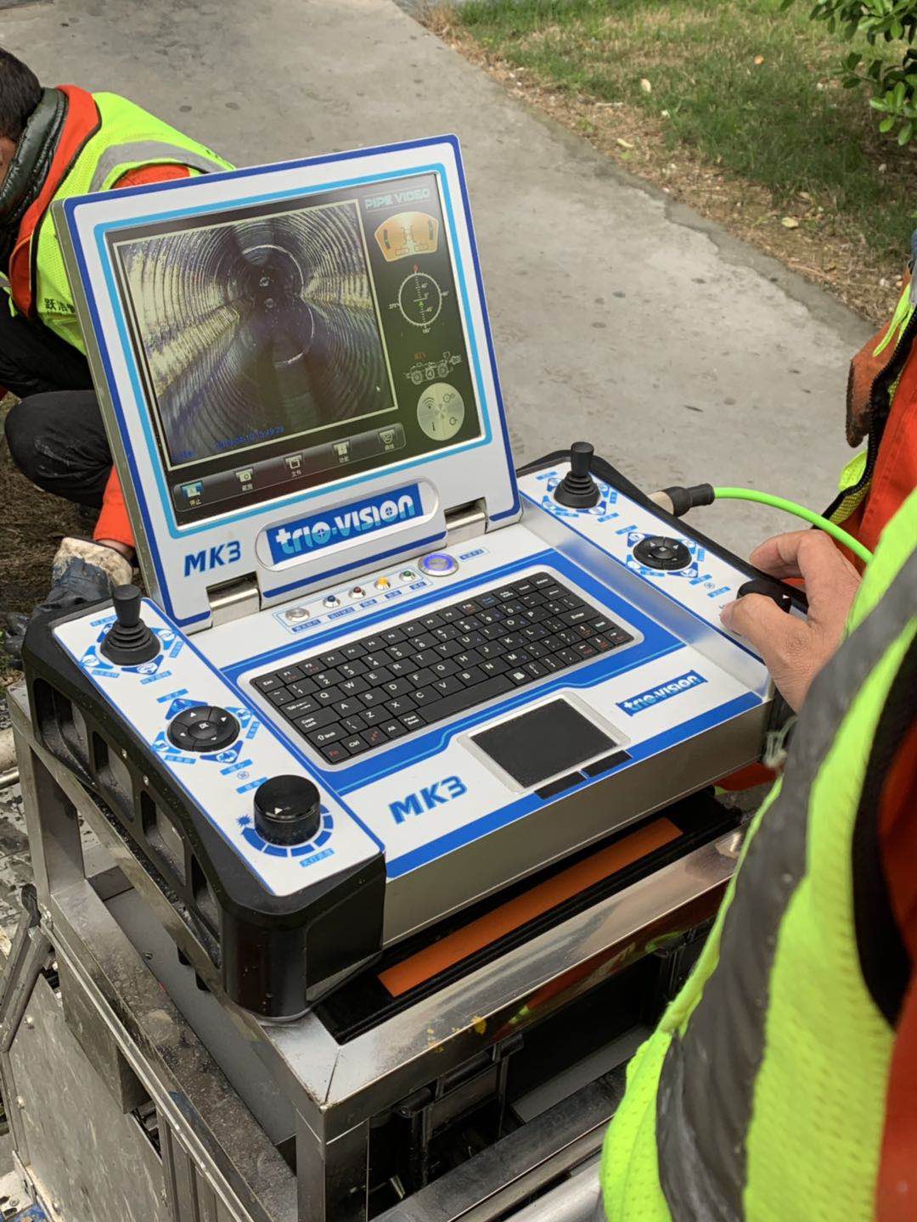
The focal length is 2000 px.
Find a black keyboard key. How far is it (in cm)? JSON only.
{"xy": [464, 699], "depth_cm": 155.1}
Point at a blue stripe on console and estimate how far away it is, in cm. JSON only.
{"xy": [536, 802], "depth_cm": 146.7}
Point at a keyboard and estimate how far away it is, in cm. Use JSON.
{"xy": [436, 665], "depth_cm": 158.4}
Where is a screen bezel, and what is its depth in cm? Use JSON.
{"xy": [133, 414], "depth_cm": 154.0}
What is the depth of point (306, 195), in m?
1.596
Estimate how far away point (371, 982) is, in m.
1.441
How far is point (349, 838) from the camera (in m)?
1.384
